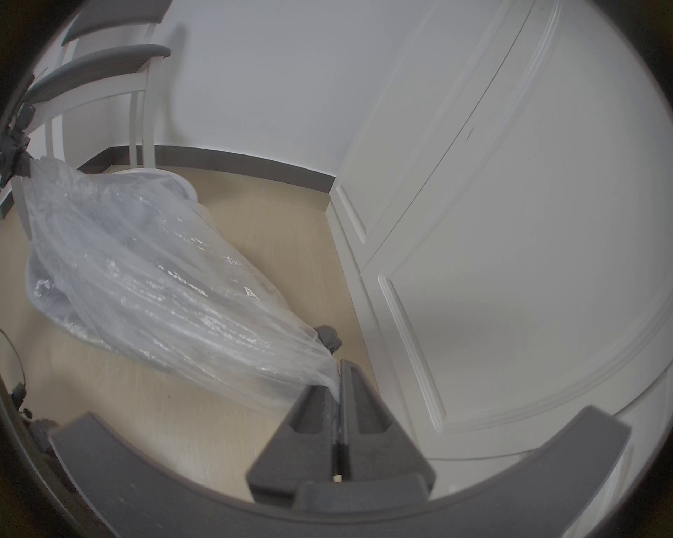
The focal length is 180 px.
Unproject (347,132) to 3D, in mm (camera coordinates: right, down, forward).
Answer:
(53, -596, 677)

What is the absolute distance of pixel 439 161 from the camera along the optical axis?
244 mm

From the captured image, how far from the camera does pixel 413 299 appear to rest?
285 mm

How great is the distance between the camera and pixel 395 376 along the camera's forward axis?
0.300m

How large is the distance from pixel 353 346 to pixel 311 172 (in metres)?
0.764

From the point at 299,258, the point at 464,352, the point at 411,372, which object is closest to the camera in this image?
the point at 464,352

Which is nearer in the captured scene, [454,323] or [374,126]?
[454,323]

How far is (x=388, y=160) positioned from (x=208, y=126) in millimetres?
724

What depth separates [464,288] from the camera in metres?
0.206

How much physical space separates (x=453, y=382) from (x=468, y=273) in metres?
0.150

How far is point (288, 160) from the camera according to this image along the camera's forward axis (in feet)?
2.381

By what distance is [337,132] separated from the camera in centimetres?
67.0

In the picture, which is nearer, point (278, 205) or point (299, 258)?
point (299, 258)

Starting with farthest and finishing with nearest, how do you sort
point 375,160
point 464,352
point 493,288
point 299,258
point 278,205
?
point 278,205, point 299,258, point 375,160, point 464,352, point 493,288

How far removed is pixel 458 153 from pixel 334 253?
44.9 centimetres

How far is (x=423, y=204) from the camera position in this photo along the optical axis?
277 millimetres

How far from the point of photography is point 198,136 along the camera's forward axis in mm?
523

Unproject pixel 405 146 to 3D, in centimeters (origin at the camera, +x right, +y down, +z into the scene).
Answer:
(14.5, -25.3, 31.6)

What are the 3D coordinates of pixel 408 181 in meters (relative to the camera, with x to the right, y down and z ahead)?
(0.139, -0.167, 0.311)

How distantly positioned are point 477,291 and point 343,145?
80.2cm

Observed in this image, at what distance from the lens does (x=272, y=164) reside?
715 millimetres

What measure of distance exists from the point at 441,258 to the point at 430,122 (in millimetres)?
258

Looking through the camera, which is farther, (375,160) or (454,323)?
(375,160)
